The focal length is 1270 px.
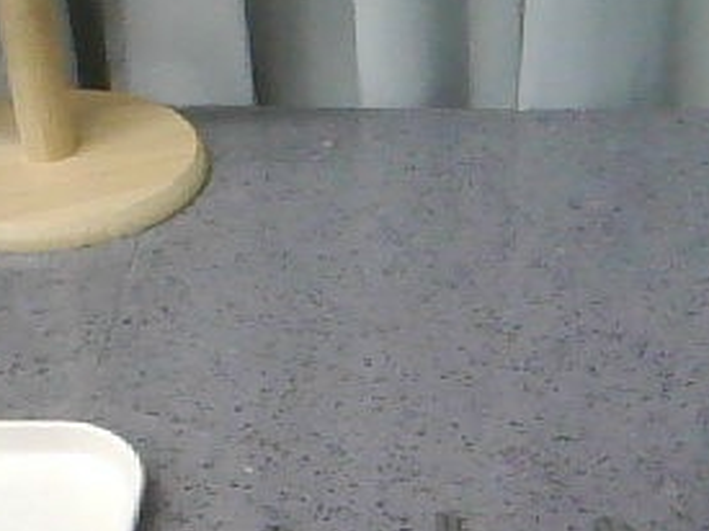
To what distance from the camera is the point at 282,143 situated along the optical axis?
2.178 feet

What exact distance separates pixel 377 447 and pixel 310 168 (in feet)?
0.715

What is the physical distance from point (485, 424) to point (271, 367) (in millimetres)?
89

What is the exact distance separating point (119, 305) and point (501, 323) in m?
0.159

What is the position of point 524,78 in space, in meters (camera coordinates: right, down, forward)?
(0.093, -0.101, 0.695)

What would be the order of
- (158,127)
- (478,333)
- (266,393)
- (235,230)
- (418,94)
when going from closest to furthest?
(266,393) → (478,333) → (235,230) → (158,127) → (418,94)

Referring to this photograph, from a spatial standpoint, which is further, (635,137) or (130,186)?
(635,137)

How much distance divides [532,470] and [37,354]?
20.0 cm

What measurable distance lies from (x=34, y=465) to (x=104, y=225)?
0.535 feet

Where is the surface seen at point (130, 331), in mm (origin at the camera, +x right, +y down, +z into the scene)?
(-91, 27, 518)

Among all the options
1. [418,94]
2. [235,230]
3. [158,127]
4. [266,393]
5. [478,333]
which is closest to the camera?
[266,393]

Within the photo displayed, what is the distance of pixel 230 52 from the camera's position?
27.06 inches

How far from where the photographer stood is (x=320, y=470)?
0.444 meters

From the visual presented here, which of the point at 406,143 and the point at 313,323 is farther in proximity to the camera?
the point at 406,143

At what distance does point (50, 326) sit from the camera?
52.2 cm

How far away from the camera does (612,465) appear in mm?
444

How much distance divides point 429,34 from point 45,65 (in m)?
0.204

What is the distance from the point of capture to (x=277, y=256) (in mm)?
567

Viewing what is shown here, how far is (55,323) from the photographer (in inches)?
20.61

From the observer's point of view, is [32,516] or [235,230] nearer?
[32,516]

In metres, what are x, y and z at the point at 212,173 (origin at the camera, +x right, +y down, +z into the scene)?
(-0.070, -0.045, 0.634)

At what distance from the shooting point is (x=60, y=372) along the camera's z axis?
49.4cm

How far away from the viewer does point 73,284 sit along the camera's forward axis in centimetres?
54.8
